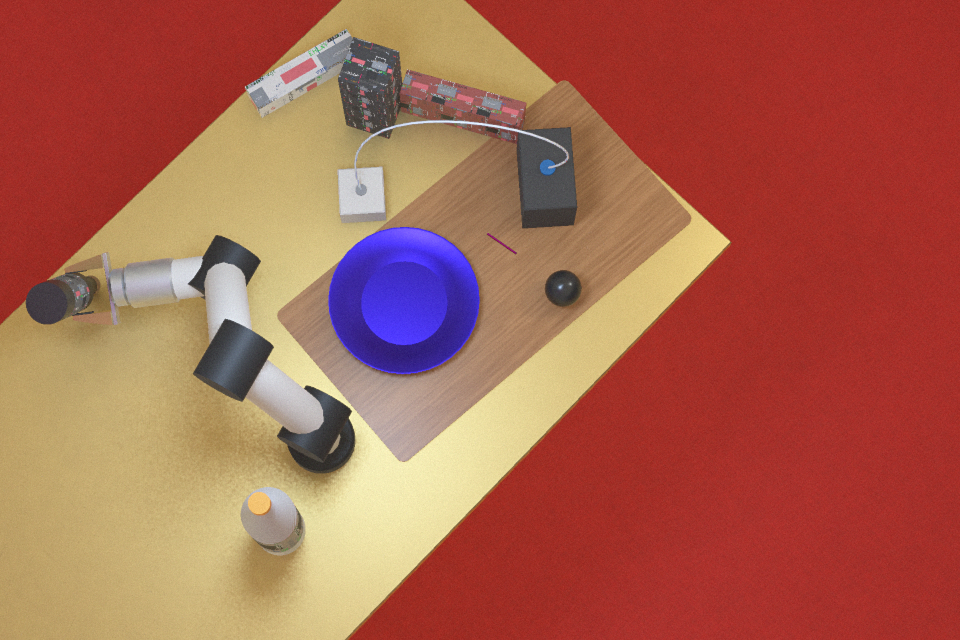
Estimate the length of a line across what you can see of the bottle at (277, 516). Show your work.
True size: about 7.3 cm
Opposite edges: (254, 539), (292, 503)
Size in pixels = sqrt((292 - 254)^2 + (539 - 503)^2) = 52 px
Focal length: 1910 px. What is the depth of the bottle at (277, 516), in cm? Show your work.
Depth = focal length * true size / size in pixels = 1910 * 7.3 / 52 = 268.1 cm
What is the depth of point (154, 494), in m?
2.872
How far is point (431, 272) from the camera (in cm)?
294.6
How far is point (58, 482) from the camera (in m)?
2.875
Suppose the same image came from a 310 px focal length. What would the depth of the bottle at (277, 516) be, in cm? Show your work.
Depth = focal length * true size / size in pixels = 310 * 7.3 / 52 = 43.5 cm
